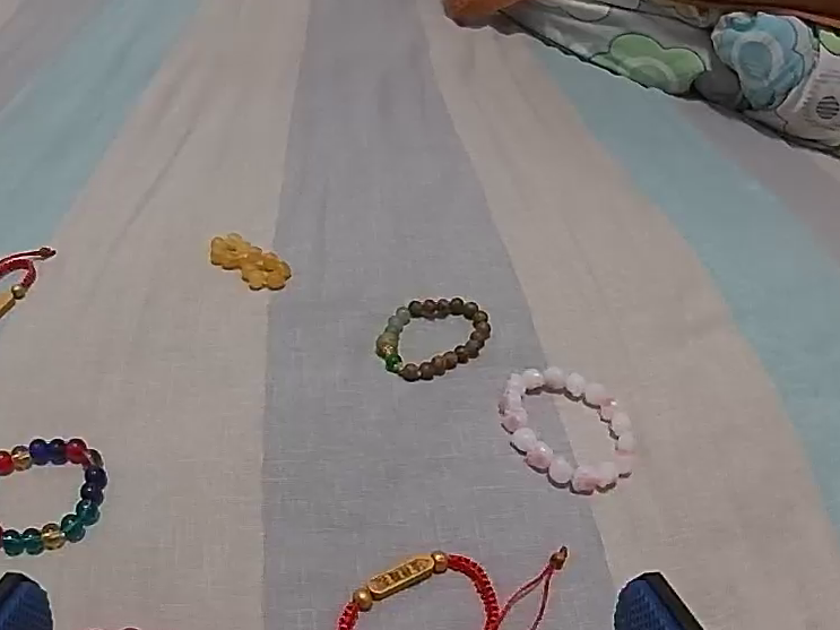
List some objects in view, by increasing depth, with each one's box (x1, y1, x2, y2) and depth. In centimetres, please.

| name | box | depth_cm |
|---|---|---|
| pink bead bracelet | [499, 366, 637, 494] | 30.5 |
| yellow flower hair clip | [209, 233, 292, 291] | 40.2 |

